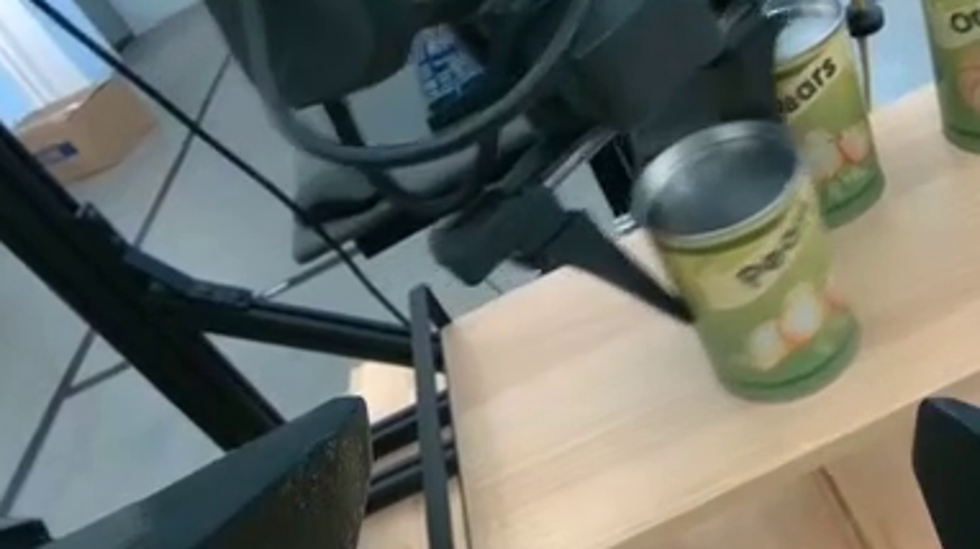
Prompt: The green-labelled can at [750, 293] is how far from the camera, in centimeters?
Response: 32.0

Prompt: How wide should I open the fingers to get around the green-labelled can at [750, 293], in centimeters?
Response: 6.1

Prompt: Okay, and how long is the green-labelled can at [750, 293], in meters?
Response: 0.119

